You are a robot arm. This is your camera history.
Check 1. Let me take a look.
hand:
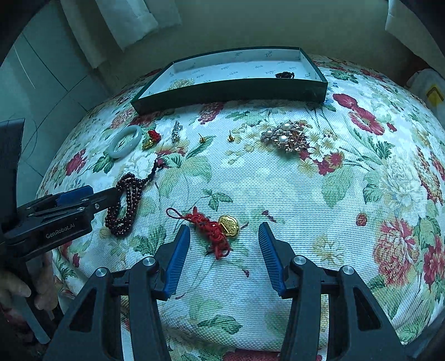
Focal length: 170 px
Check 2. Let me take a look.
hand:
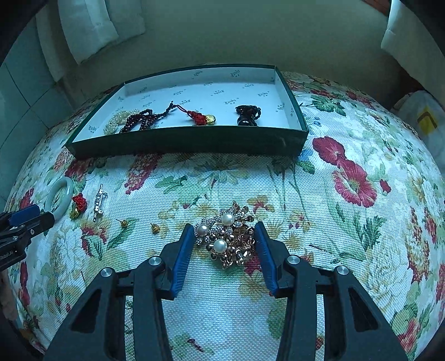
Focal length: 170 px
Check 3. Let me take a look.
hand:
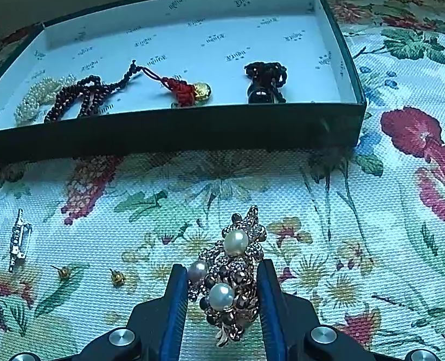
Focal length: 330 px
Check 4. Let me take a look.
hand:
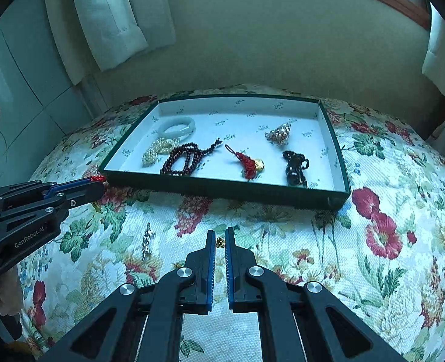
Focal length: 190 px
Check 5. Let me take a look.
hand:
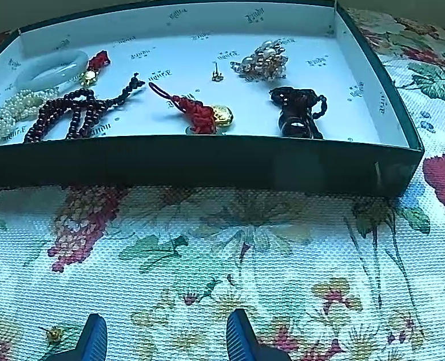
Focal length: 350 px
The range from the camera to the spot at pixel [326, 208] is 7in.
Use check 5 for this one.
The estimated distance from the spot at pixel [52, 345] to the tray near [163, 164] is 4in.
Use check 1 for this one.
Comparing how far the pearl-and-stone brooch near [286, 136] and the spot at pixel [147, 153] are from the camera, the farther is the spot at pixel [147, 153].
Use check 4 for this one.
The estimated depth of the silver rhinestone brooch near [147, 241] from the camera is 7in.
